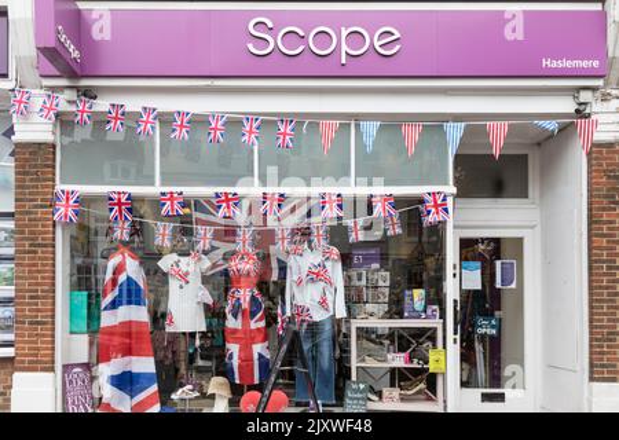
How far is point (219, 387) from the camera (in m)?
7.236
